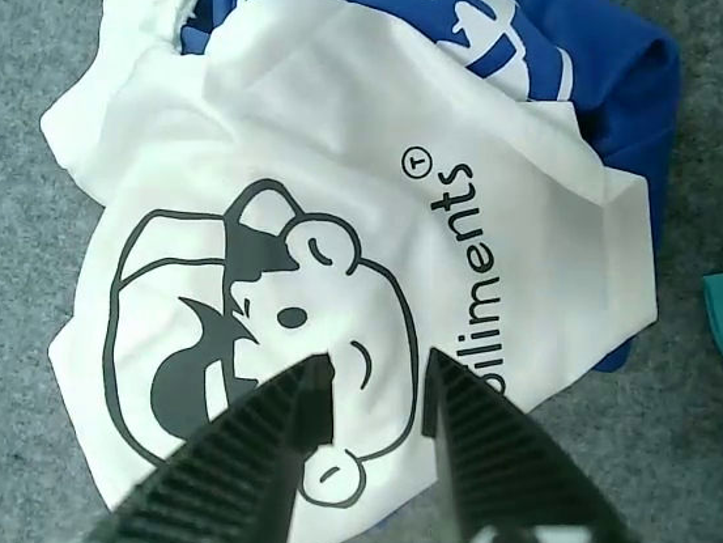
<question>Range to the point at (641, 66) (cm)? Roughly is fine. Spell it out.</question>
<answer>twenty-three centimetres</answer>
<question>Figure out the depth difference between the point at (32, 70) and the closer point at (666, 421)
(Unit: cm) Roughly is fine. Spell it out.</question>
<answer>four centimetres</answer>
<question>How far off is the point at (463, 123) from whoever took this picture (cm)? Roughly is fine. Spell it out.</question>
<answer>twenty-two centimetres</answer>
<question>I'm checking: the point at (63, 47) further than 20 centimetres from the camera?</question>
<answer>yes</answer>
